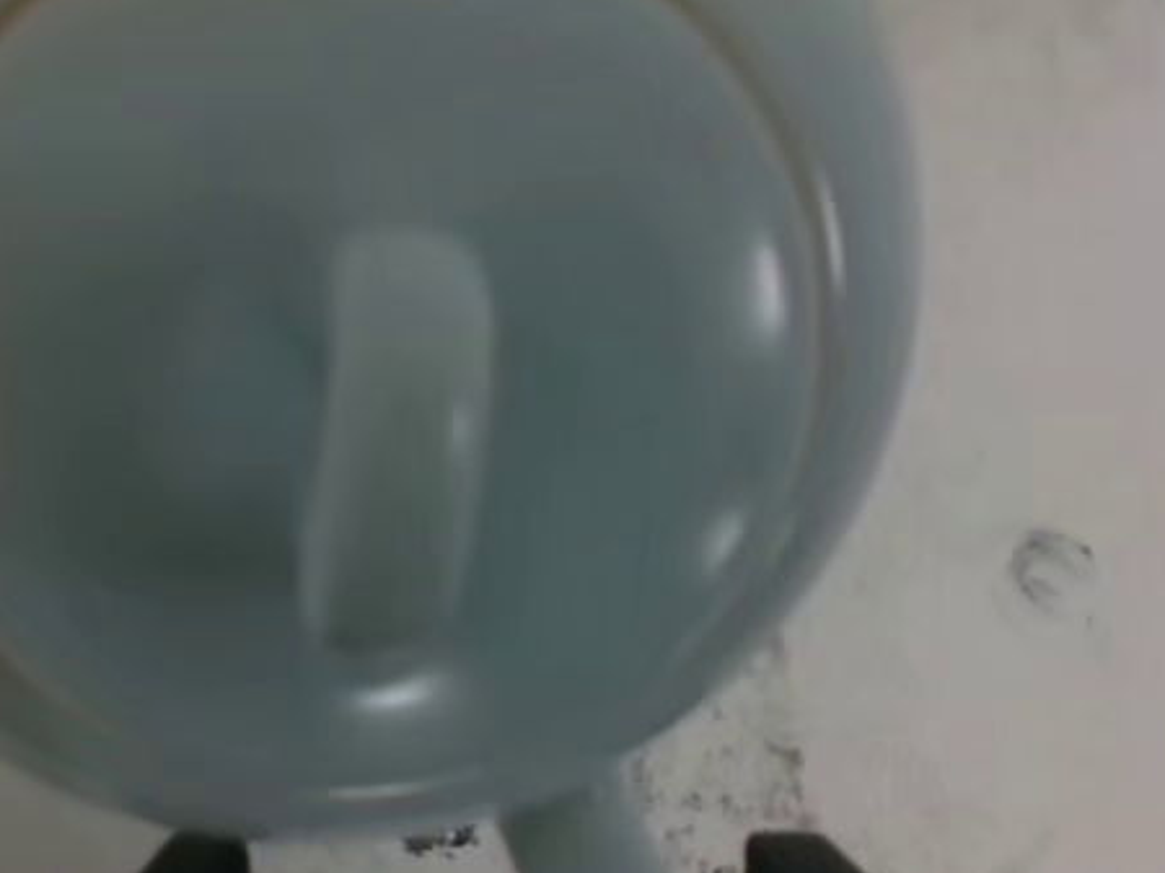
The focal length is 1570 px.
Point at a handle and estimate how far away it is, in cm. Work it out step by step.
Pixel: (410, 389)
Edges: (376, 652), (426, 230)
Span in pixels = sqrt((426 - 376)^2 + (652 - 230)^2) = 425 px
True span: about 3.9 cm
Depth = focal length * true span / span in pixels = 1570 * 3.9 / 425 = 14.4 cm
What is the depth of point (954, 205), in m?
0.159
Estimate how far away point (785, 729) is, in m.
0.180
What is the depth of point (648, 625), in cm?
15.7
